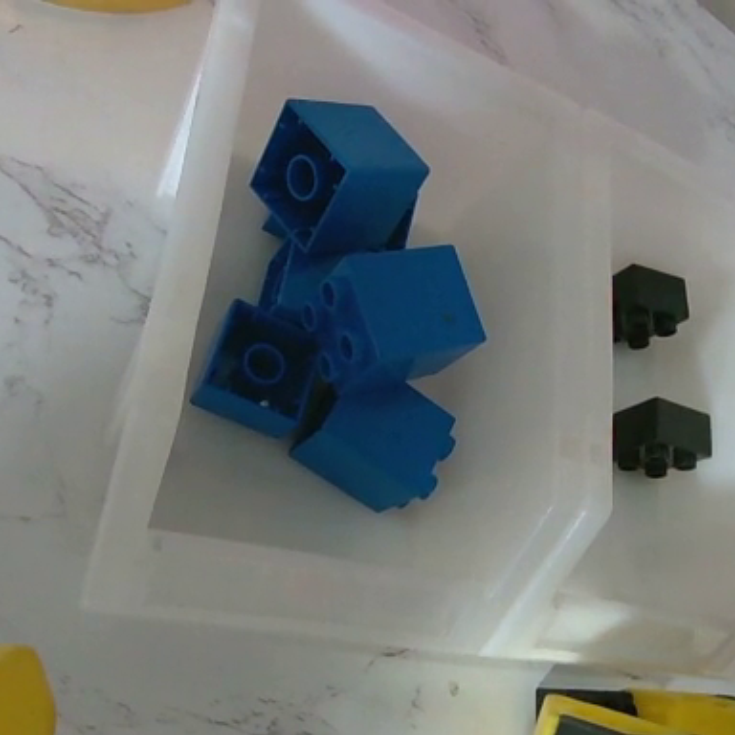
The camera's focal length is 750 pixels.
Along the approach vector, what's the offset from the TCP to the blue brick located at x=257, y=381?
About 14.4 centimeters, forward only.
If the gripper were to line up with the blue lego located at x=337, y=180, would it shift left or right?
The answer is left.
how far forward must the claw go to be level with the blue lego located at x=337, y=180
Roughly 16.1 centimeters ahead of the tips.
sideways move needed to align with the blue brick located at x=257, y=381?
5.3 centimeters to the left or so.
